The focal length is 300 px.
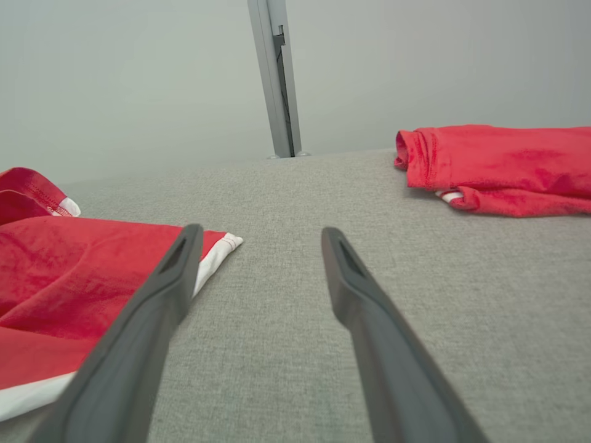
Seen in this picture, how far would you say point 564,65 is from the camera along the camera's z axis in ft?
1.88

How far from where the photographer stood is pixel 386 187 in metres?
0.31

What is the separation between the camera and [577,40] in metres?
0.55

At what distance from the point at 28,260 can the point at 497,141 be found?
1.347 ft

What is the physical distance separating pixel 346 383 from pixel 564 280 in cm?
15.2

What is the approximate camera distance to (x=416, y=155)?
1.019 feet

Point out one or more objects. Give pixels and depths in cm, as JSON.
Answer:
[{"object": "folded garment", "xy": [526, 167], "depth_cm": 26.4}]

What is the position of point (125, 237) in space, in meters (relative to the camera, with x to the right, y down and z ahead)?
(-0.122, 0.012, 0.205)

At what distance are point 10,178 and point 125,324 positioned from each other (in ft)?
0.86

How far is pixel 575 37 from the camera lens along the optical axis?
54.5 cm

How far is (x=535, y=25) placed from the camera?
0.54 meters

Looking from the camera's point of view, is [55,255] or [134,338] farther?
[55,255]

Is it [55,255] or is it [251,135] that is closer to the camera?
[55,255]

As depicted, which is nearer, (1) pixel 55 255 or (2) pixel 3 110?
(1) pixel 55 255

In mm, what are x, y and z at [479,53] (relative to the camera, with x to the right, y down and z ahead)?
(336, -309, 573)

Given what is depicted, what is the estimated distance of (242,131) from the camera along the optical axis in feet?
2.28

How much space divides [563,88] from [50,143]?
1184 mm

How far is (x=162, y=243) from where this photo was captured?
21.0cm
